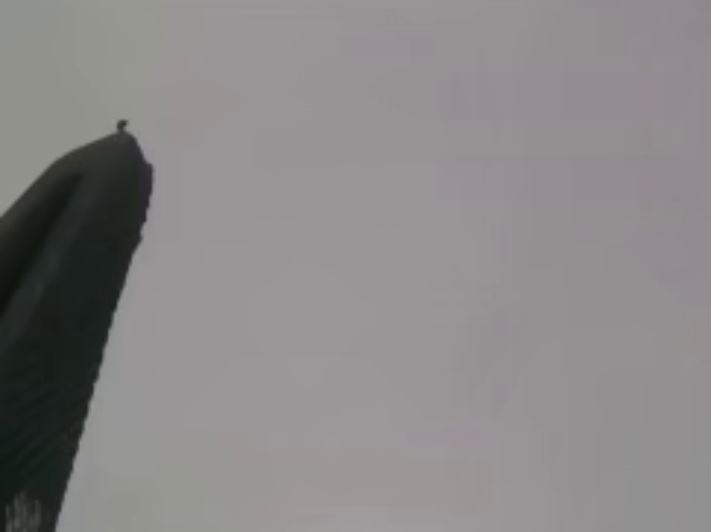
Q1. Report the depth value at point column 39, row 299. In m, please.
A1. 0.093

Q2. Depth-wise, point column 592, row 188 or point column 276, row 48: which comes first?
A2. point column 592, row 188

Q3. What depth would a depth sensor at the camera report for point column 223, row 162 (m)?
A3. 0.349

Q4. i need the depth for point column 16, row 30
In m, please.
A4. 0.414

